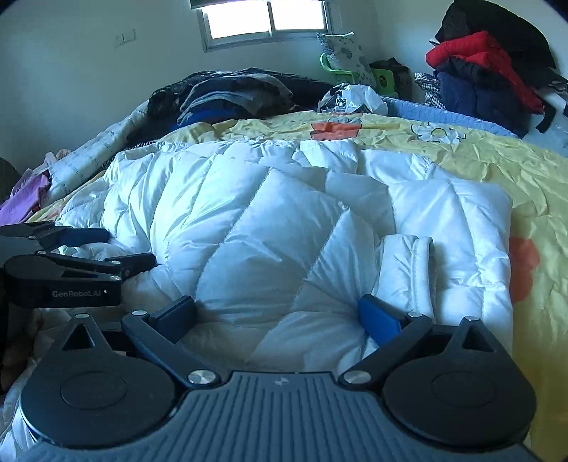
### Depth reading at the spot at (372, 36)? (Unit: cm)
190.8

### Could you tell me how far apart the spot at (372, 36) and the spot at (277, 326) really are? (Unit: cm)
281.4

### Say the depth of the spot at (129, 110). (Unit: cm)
154.6

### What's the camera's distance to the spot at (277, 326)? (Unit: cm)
13.8

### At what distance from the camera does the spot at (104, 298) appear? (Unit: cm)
14.3

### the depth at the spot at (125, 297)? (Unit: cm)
16.6

